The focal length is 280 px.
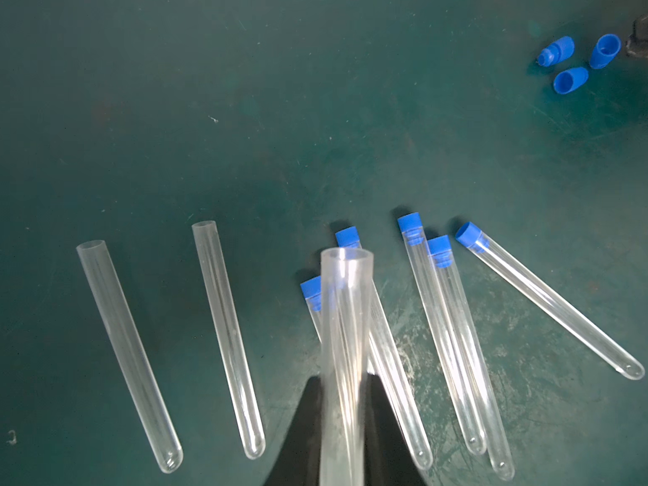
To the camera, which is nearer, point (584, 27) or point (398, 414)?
point (398, 414)

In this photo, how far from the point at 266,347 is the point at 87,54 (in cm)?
23.1

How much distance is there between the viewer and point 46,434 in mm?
192

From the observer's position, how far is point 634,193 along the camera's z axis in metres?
0.199

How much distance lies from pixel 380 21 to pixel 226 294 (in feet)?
0.721

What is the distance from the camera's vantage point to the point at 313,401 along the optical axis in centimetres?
7.4

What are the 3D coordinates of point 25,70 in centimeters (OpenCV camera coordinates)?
(-20.7, -11.3, 20.9)

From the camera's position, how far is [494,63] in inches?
8.15

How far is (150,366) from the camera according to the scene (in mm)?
194

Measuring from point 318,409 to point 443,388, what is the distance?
0.155 metres

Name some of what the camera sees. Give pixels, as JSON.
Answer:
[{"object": "clear test tube", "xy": [344, 320]}]

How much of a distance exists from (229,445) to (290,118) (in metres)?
0.212

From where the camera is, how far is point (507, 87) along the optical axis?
0.206 m

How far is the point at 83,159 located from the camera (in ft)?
0.670

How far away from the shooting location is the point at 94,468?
19.0cm

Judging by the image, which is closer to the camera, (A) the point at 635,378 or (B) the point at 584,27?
(A) the point at 635,378

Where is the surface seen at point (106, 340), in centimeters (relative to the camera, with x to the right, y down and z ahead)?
(-14.2, 6.0, 19.6)
